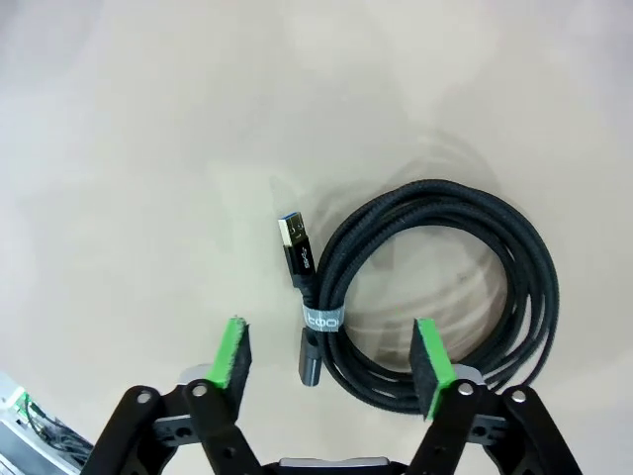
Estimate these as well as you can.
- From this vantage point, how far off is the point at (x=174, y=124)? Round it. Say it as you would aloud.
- Sixteen centimetres.
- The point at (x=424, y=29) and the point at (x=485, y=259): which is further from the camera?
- The point at (x=485, y=259).
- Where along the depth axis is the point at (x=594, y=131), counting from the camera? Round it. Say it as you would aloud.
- Fourteen centimetres.
